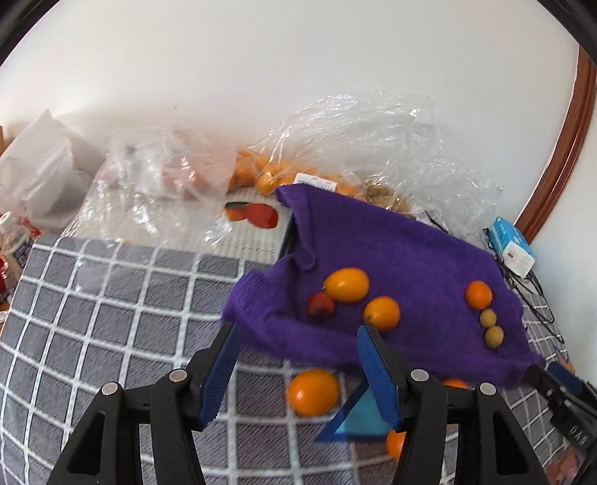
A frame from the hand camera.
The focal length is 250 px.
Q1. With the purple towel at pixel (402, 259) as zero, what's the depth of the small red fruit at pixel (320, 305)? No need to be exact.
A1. -10 cm

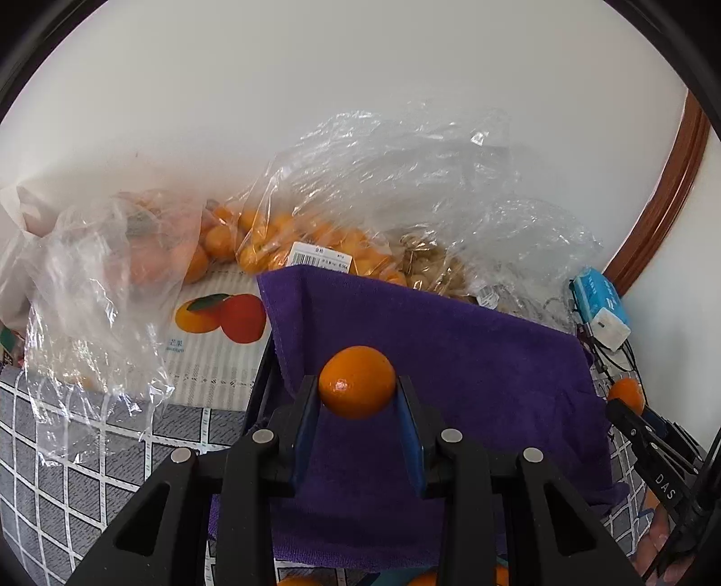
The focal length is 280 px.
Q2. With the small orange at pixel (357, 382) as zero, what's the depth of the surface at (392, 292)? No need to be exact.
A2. 13 cm

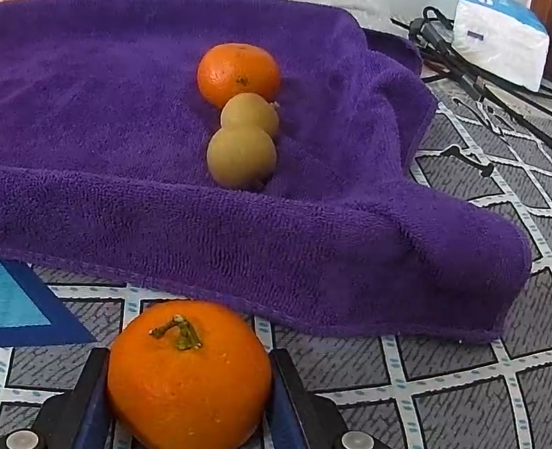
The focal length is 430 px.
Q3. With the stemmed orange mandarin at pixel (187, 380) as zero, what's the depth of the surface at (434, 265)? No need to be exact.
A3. 4 cm

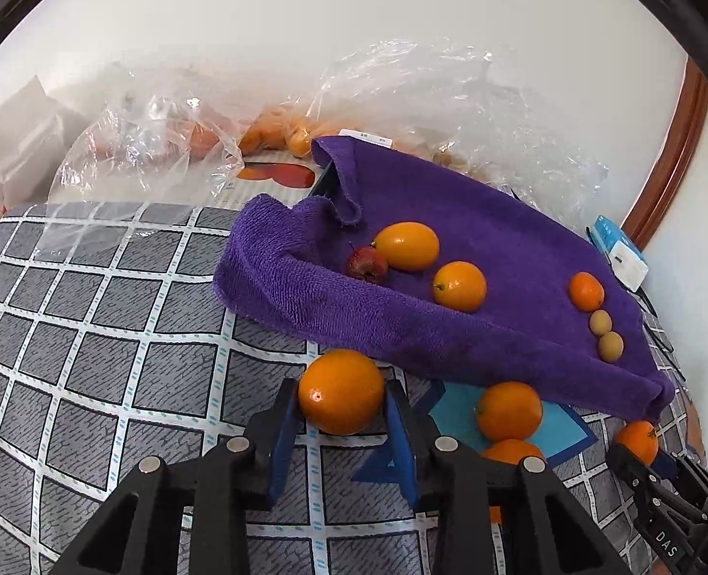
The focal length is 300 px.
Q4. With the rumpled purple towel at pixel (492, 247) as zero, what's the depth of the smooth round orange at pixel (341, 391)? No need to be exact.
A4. -15 cm

